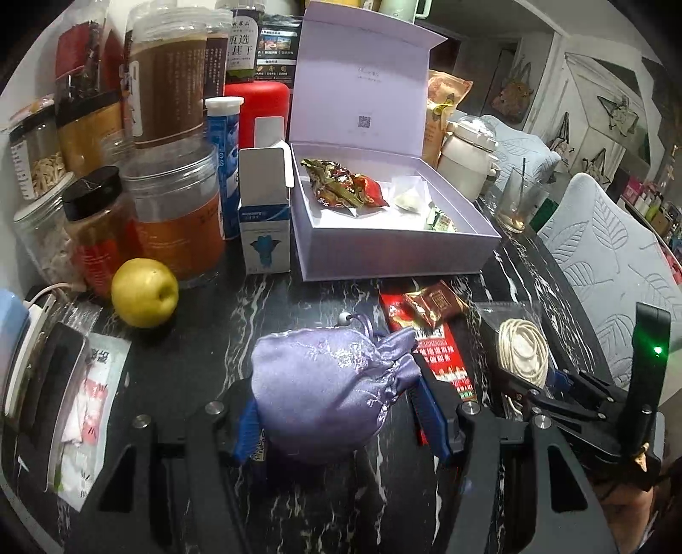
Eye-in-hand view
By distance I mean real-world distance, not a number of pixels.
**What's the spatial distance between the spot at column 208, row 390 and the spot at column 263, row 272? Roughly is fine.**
That's roughly 117 mm.

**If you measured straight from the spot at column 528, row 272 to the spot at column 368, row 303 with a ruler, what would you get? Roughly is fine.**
approx 289 mm

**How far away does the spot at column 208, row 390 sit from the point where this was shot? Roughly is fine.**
I'd estimate 153 mm.

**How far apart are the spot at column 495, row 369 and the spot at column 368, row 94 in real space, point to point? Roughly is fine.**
Estimated: 399 mm.

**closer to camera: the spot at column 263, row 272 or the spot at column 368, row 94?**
Pretty sure it's the spot at column 263, row 272.

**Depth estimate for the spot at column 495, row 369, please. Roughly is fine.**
That's 189 mm.

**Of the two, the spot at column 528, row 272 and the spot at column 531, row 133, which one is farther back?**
The more distant is the spot at column 531, row 133.

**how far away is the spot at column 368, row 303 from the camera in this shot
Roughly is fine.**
Depth: 232 mm.

